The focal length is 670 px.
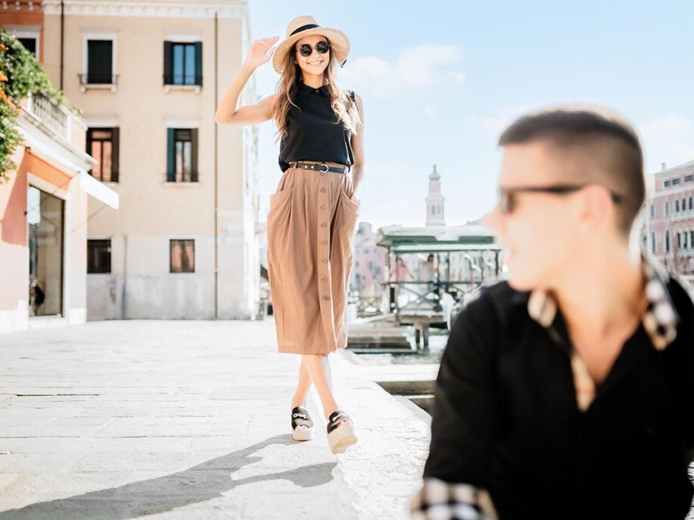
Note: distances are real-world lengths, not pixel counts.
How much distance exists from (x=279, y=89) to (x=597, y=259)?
83.4 inches

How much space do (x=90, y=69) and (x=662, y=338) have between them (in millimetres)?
23550

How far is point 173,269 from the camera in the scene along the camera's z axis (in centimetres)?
2166

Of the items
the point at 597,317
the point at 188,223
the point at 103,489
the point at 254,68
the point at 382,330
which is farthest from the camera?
the point at 188,223

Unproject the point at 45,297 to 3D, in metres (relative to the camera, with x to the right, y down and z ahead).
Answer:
(-6.58, 0.82, 14.86)

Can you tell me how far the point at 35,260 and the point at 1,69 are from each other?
16.9 ft

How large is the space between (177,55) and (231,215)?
556 centimetres

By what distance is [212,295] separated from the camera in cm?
2147

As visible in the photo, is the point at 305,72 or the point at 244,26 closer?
the point at 305,72

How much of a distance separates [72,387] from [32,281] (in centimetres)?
1128

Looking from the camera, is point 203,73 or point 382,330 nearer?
point 382,330

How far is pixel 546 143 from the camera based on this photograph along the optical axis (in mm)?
856

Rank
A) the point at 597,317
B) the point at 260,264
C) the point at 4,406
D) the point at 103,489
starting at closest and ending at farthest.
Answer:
the point at 597,317
the point at 103,489
the point at 4,406
the point at 260,264

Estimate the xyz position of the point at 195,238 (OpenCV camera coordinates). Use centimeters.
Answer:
(-488, -69, 2180)

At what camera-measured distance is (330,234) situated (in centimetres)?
270

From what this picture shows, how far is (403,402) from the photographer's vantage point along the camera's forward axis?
4.20 m

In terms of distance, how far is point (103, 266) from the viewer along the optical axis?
21333 mm

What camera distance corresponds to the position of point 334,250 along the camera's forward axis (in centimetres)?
275

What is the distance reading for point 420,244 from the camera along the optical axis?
58.6ft

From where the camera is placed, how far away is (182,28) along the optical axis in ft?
72.3

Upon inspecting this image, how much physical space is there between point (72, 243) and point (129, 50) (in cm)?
919

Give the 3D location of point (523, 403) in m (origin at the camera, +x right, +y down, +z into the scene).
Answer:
(0.25, 0.20, 0.93)
